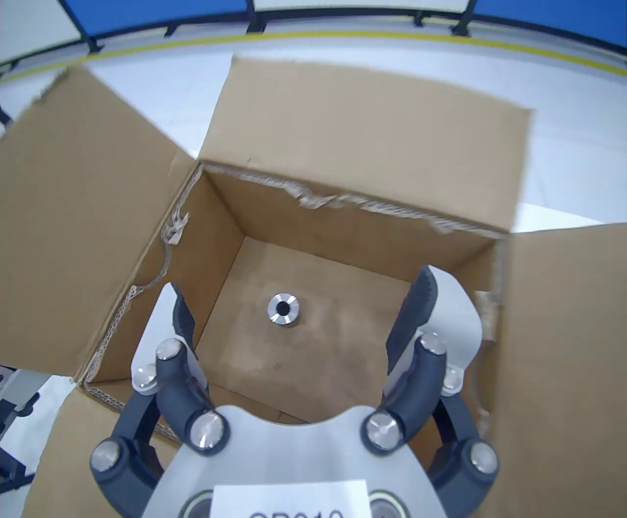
the metal cylinder at (x=284, y=308)_width = 1.5 inches
